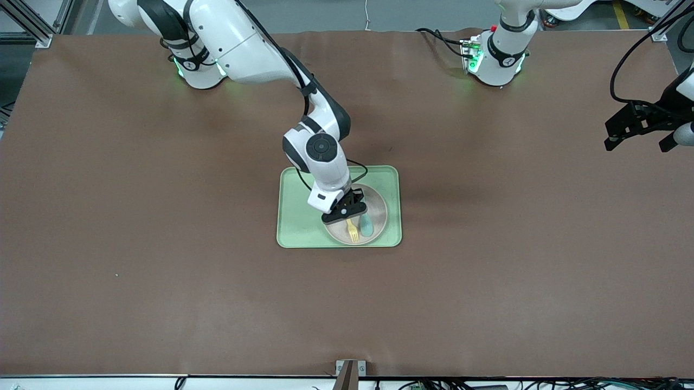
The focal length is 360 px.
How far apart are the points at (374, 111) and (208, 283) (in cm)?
77.3
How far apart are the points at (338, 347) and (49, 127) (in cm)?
124.2
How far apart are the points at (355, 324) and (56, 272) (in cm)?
90.5
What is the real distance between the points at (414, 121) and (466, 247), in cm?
46.4
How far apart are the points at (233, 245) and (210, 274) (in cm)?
10.7
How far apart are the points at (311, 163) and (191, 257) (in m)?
0.562
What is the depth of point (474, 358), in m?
0.969
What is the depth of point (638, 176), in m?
1.152
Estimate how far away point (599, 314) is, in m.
1.004
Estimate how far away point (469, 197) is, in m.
1.134
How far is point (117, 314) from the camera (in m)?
1.030
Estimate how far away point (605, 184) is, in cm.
114.5
